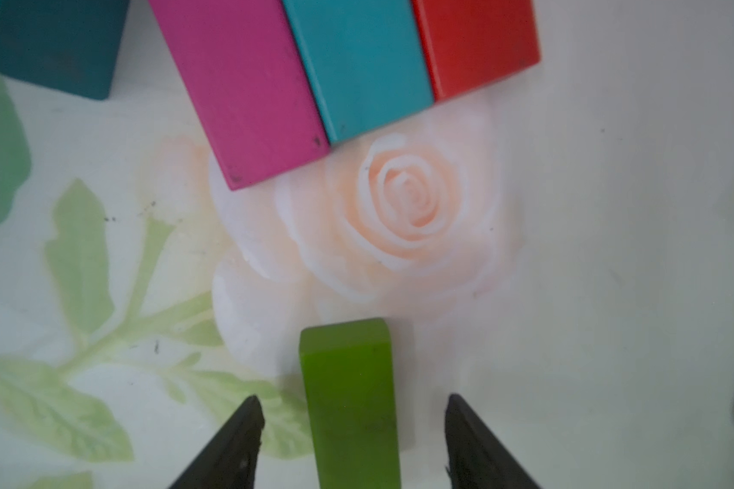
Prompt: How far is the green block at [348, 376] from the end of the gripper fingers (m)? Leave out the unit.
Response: 0.009

